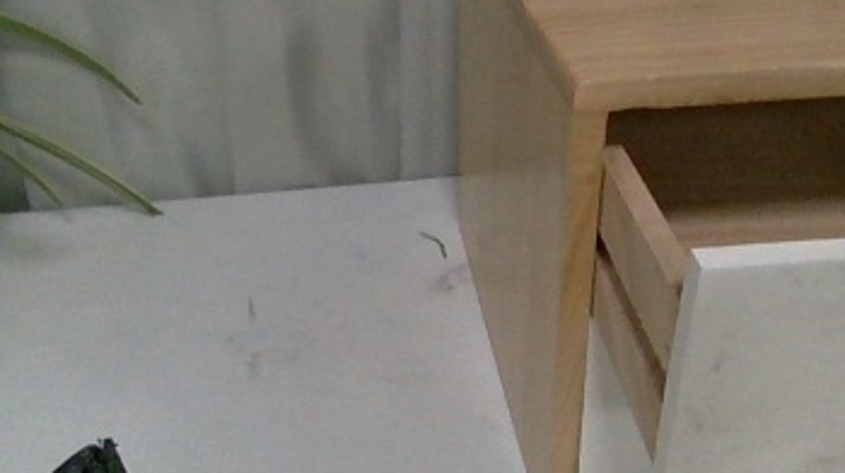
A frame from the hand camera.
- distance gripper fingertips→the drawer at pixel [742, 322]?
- 16 cm
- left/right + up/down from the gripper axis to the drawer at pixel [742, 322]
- right 8 cm; down 7 cm
